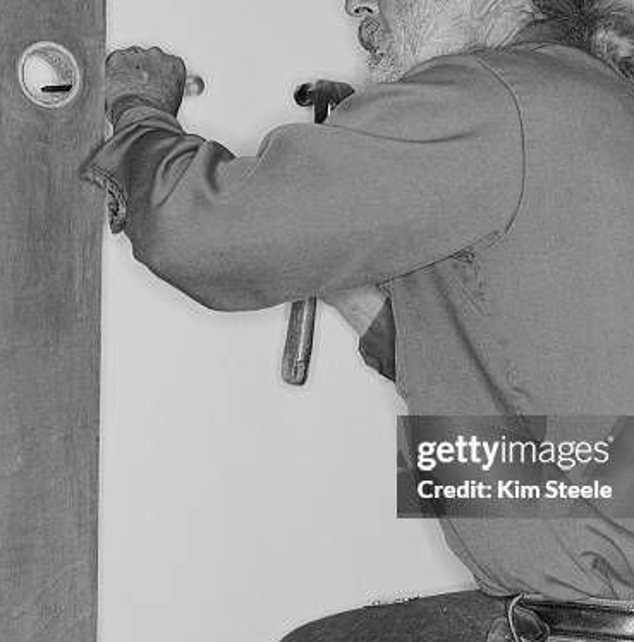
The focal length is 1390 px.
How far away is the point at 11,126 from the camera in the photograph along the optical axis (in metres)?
1.19

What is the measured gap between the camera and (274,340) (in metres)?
1.80

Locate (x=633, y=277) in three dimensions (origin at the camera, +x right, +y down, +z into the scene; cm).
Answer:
(24, -3, 105)

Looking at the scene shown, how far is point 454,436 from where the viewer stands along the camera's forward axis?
114 cm

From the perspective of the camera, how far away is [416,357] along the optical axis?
3.83 ft

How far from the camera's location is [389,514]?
5.94 feet

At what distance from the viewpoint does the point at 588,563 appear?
3.45ft

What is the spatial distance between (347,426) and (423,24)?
71cm

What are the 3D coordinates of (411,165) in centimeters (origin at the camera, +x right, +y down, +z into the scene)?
(7, -11, 101)

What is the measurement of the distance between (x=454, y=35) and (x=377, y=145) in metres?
0.25

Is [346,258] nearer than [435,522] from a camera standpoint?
Yes

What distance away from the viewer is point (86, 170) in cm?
115

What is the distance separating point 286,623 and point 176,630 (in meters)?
0.14

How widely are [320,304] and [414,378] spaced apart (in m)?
0.60

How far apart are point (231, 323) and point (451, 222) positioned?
2.59 ft

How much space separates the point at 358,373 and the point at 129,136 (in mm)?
757

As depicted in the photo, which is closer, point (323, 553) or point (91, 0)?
point (91, 0)

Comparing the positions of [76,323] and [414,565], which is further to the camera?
[414,565]

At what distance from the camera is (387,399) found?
182 centimetres

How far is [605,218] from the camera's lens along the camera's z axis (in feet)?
3.46

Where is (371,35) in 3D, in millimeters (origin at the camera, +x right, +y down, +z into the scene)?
(51, -265, 1288)
